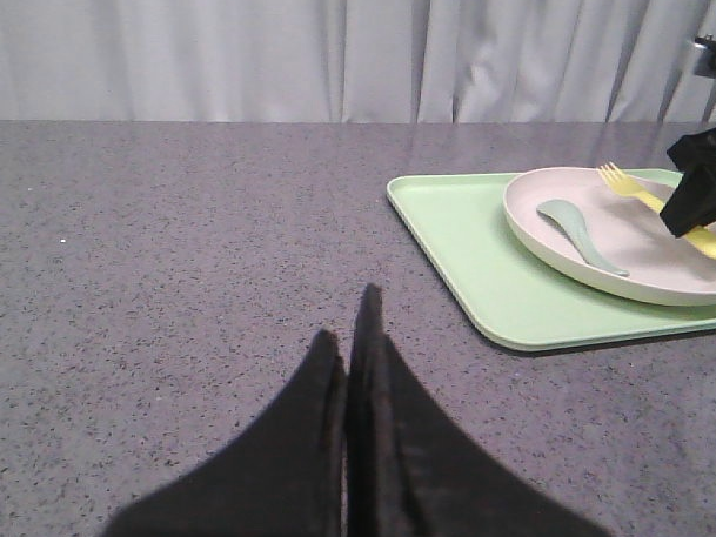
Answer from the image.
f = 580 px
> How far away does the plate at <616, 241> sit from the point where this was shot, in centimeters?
53.5 centimeters
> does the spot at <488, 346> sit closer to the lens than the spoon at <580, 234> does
yep
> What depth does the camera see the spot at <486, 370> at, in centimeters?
38.1 centimeters
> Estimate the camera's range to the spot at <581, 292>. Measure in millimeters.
463 millimeters
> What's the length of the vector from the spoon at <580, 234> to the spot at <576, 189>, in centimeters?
10.3 centimeters
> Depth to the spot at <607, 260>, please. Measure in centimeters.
50.3 centimeters
